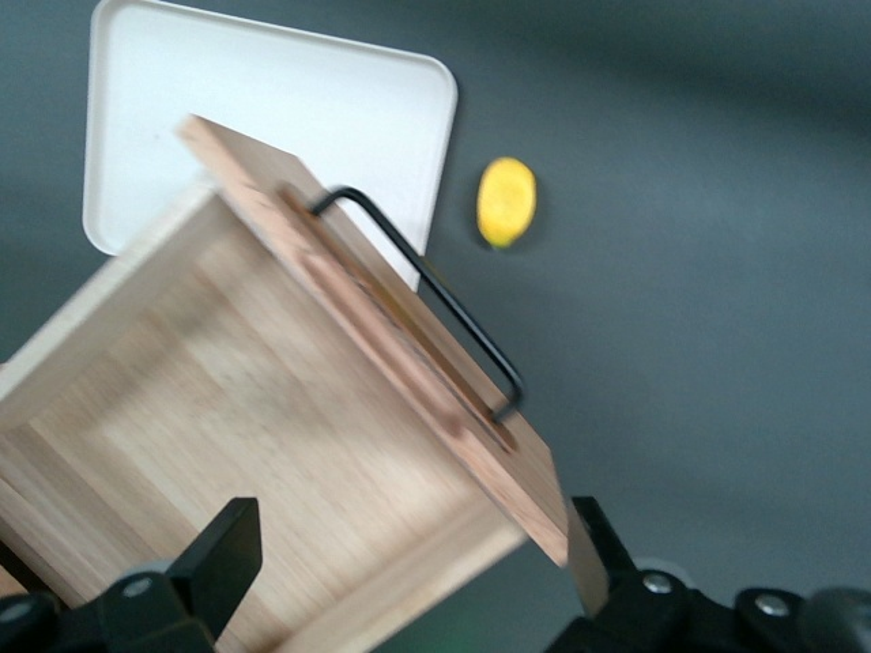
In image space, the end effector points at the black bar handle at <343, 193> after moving up.
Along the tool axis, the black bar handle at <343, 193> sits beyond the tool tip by 15.3 cm.
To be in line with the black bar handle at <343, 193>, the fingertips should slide 4.6 cm to the left.
